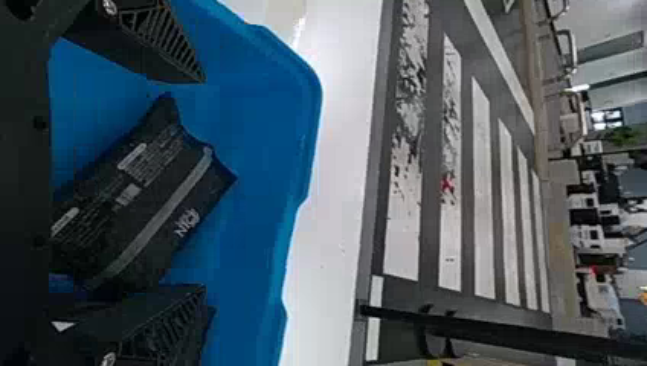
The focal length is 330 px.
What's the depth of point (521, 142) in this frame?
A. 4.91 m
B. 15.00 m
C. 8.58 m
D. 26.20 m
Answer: A
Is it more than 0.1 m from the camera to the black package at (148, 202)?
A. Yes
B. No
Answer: A
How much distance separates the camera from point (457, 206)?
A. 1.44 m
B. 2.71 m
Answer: B
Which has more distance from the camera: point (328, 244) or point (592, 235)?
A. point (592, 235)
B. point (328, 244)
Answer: A
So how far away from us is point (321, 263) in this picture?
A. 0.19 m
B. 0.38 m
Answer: B
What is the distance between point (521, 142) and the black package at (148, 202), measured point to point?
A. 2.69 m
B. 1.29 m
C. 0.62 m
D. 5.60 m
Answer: D
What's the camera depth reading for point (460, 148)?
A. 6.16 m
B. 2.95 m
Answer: B
